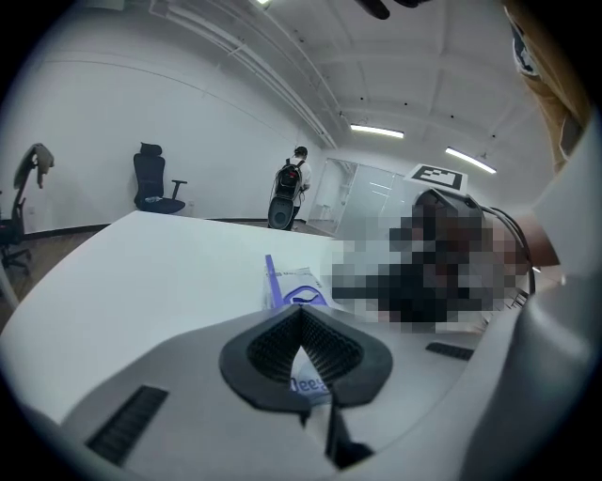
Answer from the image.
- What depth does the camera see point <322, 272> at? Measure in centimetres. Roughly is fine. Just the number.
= 37
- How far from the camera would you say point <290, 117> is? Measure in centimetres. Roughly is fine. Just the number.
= 269
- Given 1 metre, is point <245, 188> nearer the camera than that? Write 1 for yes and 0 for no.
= 0
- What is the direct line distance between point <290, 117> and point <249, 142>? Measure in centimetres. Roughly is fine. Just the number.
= 128
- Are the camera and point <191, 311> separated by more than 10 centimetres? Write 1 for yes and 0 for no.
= 1
